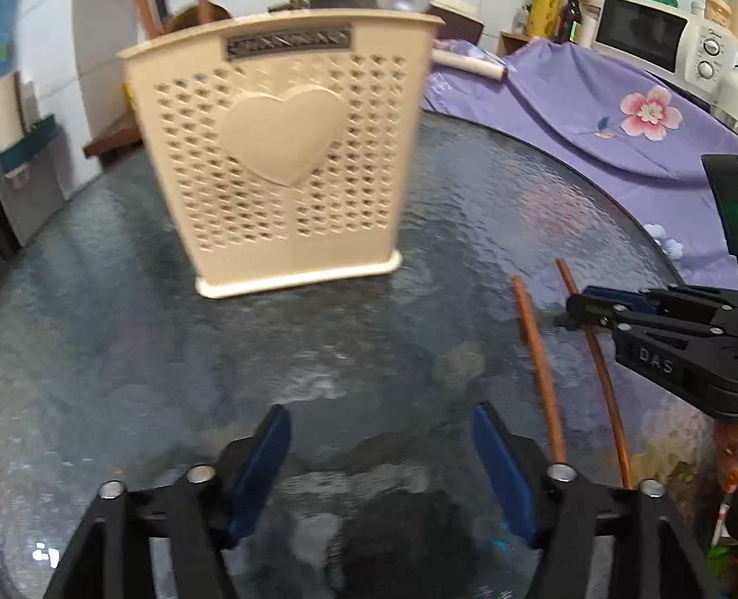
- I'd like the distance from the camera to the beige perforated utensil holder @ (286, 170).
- Approximately 151 mm
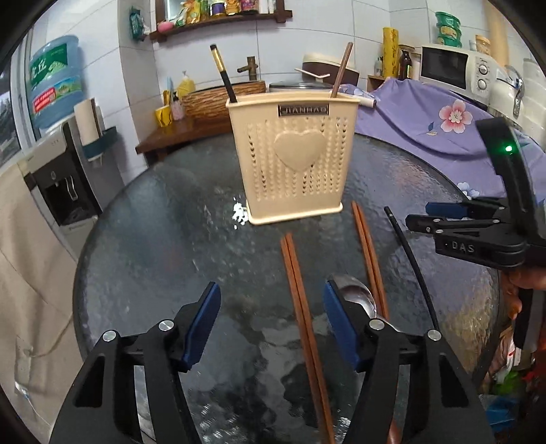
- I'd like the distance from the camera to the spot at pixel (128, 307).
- Approximately 191 mm
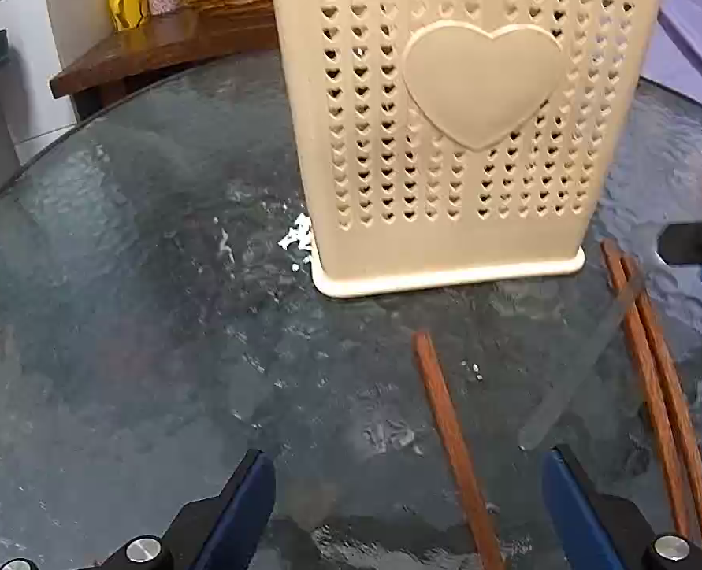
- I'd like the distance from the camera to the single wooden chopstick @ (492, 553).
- Approximately 133 mm
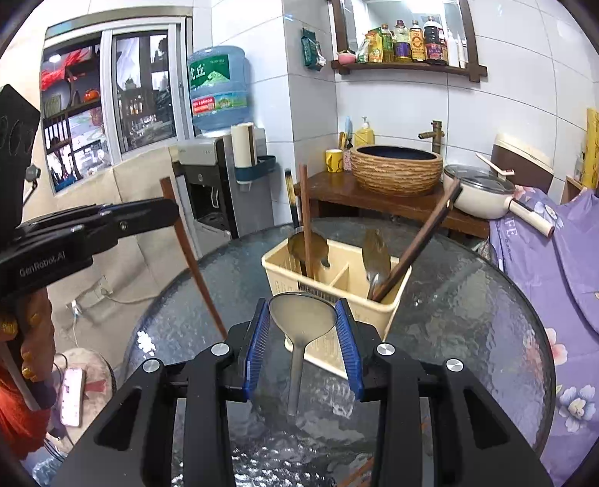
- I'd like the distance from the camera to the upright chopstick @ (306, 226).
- Approximately 254 mm
